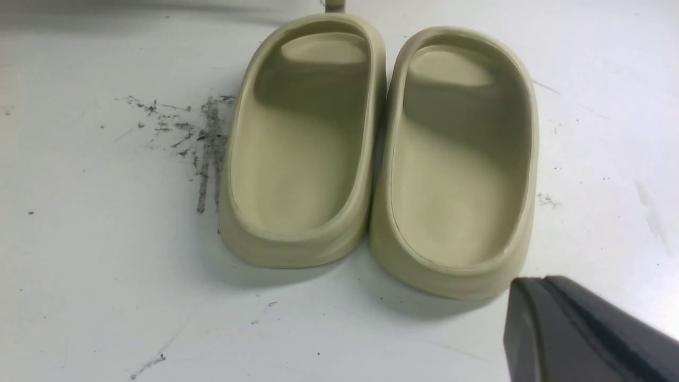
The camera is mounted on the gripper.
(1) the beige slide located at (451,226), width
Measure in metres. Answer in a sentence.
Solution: In reality, the beige slide located at (451,226) is 0.089 metres wide.
